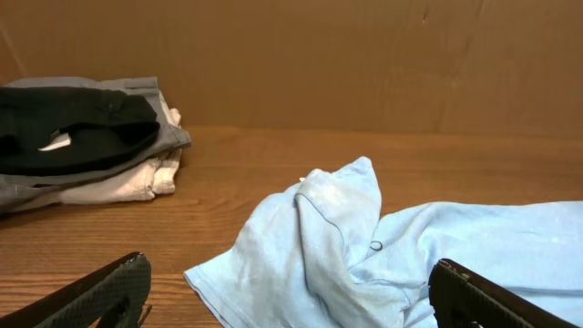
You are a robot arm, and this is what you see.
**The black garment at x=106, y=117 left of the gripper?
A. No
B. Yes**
B

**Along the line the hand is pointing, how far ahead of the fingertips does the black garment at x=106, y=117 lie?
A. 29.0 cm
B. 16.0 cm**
A

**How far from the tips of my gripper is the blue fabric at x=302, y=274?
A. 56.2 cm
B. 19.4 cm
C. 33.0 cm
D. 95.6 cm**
B

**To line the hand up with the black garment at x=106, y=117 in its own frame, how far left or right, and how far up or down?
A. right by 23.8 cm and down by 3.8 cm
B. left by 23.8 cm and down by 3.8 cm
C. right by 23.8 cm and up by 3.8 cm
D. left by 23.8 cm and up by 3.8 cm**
B

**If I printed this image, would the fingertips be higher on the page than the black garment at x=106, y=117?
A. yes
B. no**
B

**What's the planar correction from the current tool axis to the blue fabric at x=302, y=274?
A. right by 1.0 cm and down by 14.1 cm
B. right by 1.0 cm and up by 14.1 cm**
A

